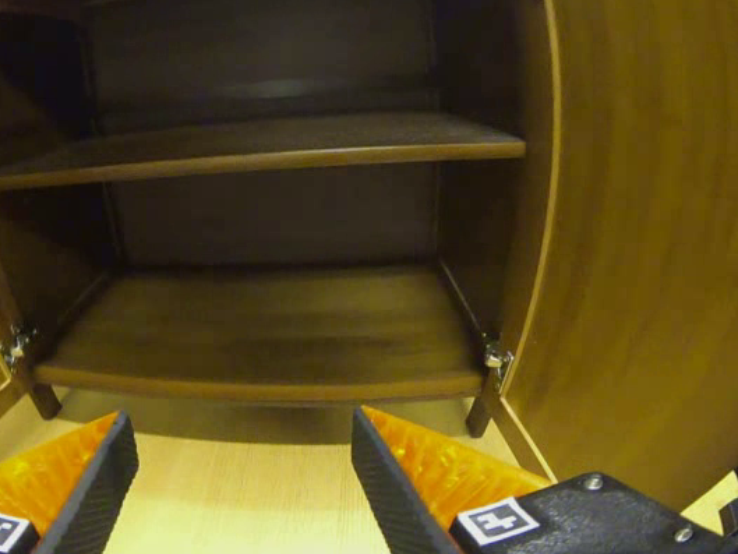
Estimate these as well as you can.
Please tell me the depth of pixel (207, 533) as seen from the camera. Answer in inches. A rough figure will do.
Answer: 14 in
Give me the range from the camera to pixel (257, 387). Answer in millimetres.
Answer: 453 mm
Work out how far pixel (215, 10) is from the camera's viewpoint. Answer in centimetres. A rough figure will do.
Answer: 49 cm
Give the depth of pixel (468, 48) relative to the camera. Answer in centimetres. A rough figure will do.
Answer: 43 cm
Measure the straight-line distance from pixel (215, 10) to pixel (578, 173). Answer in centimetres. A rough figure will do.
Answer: 53 cm
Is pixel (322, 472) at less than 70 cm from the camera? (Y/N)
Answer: Y
